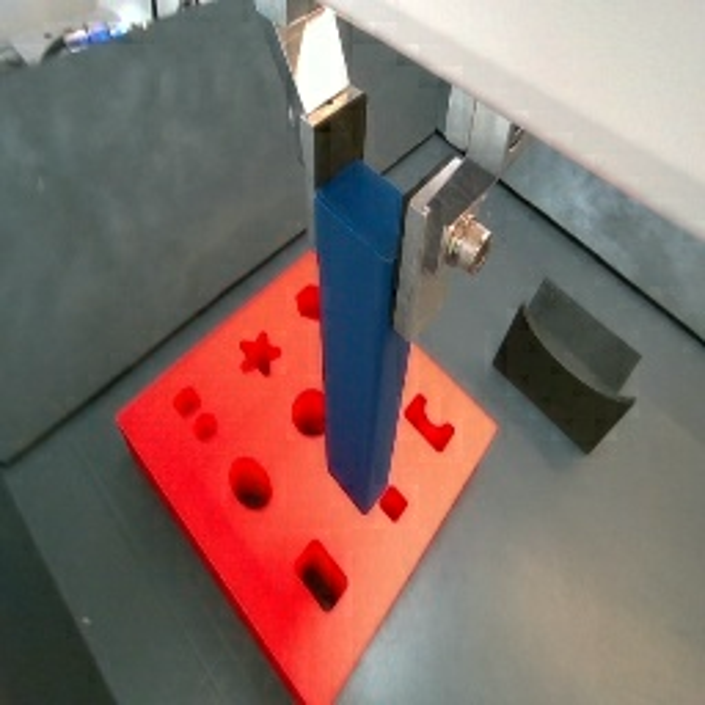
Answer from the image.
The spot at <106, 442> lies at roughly 38.2 cm from the camera.
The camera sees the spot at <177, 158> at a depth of 43.0 cm.
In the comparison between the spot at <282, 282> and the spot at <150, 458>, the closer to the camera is the spot at <150, 458>.
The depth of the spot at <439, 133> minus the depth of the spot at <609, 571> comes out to 29.7 cm.
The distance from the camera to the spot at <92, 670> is 29.6 cm.
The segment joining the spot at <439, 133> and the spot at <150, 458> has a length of 56.3 cm.
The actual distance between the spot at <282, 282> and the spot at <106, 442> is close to 19.3 cm.
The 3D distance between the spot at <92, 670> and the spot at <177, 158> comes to 34.0 cm.
